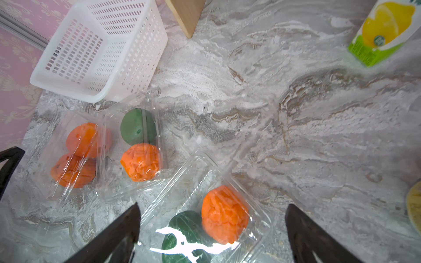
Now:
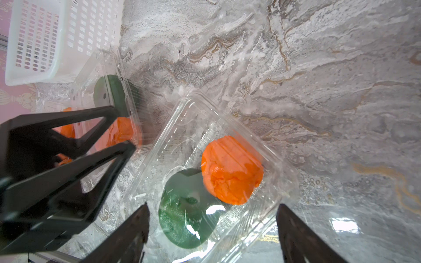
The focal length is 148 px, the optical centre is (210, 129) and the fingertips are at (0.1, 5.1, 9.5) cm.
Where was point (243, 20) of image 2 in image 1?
[259, 105]
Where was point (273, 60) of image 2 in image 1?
[277, 143]
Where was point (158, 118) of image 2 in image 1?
[173, 155]
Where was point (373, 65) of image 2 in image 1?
[344, 171]
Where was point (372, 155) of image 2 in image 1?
[339, 238]
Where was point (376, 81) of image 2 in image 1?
[345, 184]
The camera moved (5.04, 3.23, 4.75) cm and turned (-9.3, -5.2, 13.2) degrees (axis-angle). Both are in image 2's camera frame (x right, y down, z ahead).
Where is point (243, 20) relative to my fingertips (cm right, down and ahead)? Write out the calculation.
Match in image 1: (259, 105)
Lens distortion: small, but non-square pixels can throw off triangulation
Depth by eye ≈ 19.4 cm
Right of the camera ≈ 4.3 cm
Down from the camera ≈ -13.3 cm
Offset = (right, down, depth) - fingertips = (4.3, -13.3, 19.4) - (0.1, 5.1, 9.5) = (4.2, -18.4, 9.9) cm
Between the fingers? no
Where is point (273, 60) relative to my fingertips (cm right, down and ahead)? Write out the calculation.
Match in image 1: (277, 143)
Lens distortion: small, but non-square pixels can throw off triangulation
Depth by eye ≈ 17.3 cm
Right of the camera ≈ 7.4 cm
Down from the camera ≈ -7.5 cm
Offset = (right, down, depth) - fingertips = (7.4, -7.5, 17.3) - (0.1, 5.1, 9.5) = (7.3, -12.6, 7.8) cm
Between the fingers? no
